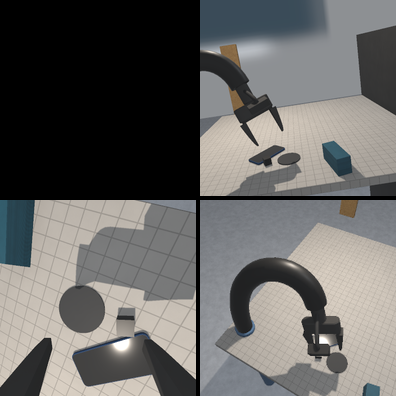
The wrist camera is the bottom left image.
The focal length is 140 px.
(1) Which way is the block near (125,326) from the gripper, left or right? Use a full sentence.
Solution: Relative to the end effector, the block near (125,326) falls on the right.
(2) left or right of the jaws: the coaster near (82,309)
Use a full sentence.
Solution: To grasp the coaster near (82,309), the jaws have to slide left.
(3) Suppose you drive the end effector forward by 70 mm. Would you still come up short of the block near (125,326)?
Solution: No.
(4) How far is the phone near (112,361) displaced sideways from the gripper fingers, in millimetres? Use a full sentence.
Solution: Laterally, the phone near (112,361) lies away from the gripper tips by 35 mm right.
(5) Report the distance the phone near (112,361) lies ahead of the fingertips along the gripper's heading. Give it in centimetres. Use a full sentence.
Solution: In the pointing direction, the distance still to close between the jaws and the phone near (112,361) is 5.8 cm.
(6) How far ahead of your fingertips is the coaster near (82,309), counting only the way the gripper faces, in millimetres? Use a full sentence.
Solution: The forward offset of the coaster near (82,309) from the gripper's fingertips along the gripper's axis is 103 mm.
